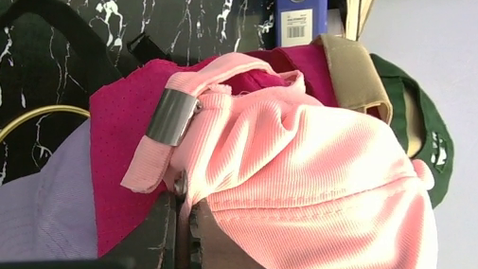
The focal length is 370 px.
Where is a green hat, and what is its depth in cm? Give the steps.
Location: (417, 124)
Endpoints: (381, 58), (448, 182)
Span in the image = √((448 - 381)² + (182 - 58)²) = 141 px
Physical span ≈ 12.0 cm
Distance = focal length · physical span / span in the image = 370 · 12.0 / 141 = 31.5 cm
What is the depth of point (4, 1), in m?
0.252
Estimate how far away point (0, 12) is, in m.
0.251
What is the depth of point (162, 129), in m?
0.124
